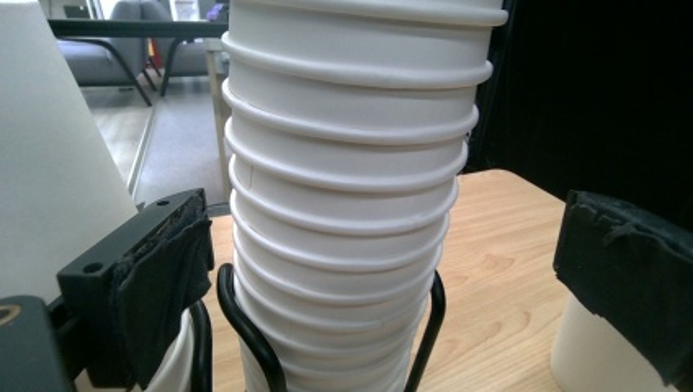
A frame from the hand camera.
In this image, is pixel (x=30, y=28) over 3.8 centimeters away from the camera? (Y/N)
Y
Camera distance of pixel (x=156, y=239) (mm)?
71 millimeters
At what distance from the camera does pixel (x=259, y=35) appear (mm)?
88 millimeters
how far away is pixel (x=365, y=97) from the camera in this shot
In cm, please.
8.7 centimeters
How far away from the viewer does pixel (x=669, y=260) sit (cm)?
6.7 centimeters
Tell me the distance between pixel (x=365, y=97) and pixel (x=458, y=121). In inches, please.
1.3 inches
